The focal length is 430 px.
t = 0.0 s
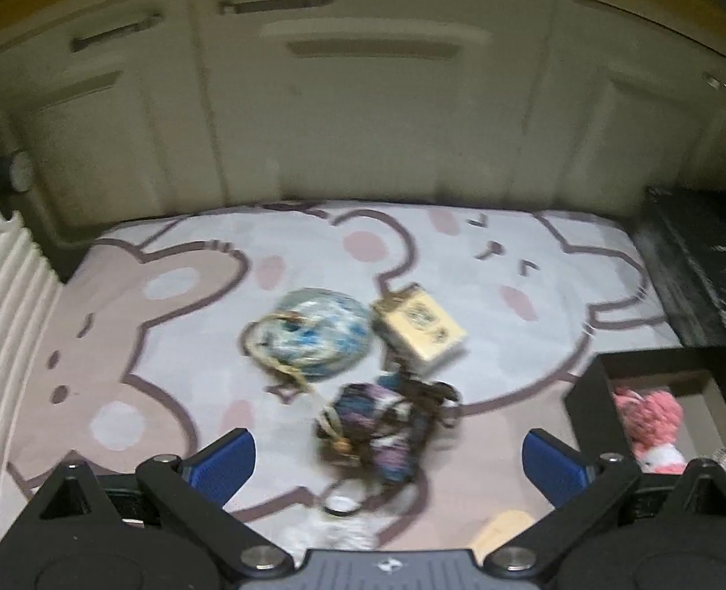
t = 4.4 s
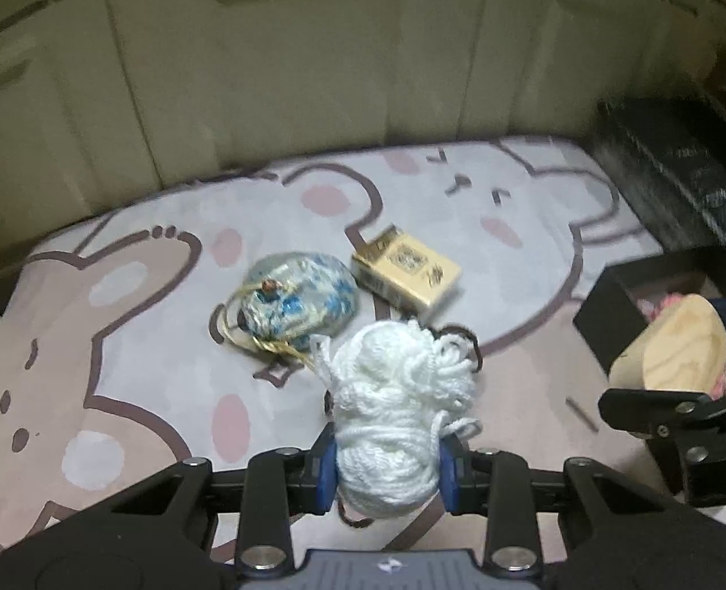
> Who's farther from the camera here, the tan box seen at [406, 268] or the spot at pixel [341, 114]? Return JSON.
{"result": "spot at pixel [341, 114]"}
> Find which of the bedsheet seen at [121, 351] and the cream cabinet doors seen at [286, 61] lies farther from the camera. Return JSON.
{"result": "cream cabinet doors"}
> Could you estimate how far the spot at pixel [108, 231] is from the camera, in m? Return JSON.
{"result_m": 0.399}
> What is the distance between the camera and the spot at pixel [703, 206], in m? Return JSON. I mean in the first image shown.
{"result_m": 0.441}
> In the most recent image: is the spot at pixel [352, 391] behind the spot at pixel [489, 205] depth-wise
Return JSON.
{"result": false}
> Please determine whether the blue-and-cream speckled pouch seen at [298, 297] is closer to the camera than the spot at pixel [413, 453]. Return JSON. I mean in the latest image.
{"result": false}
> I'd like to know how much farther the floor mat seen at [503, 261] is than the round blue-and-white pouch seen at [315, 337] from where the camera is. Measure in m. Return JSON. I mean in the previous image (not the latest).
{"result_m": 0.113}
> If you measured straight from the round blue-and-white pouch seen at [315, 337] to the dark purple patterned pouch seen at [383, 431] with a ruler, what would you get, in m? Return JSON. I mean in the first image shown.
{"result_m": 0.107}
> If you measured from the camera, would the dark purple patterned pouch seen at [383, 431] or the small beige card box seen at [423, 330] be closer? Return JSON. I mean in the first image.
{"result": "dark purple patterned pouch"}
